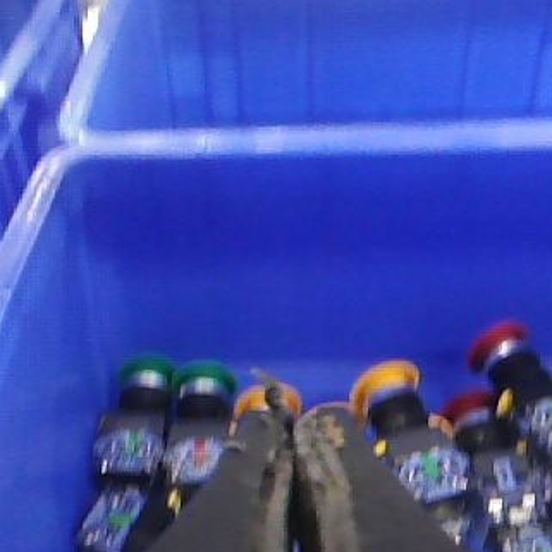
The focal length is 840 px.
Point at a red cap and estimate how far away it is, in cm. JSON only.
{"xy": [508, 329], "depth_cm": 46.2}
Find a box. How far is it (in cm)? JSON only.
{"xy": [527, 40], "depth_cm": 72.4}
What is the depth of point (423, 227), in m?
0.457
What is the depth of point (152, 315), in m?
0.493
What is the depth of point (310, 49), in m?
0.727
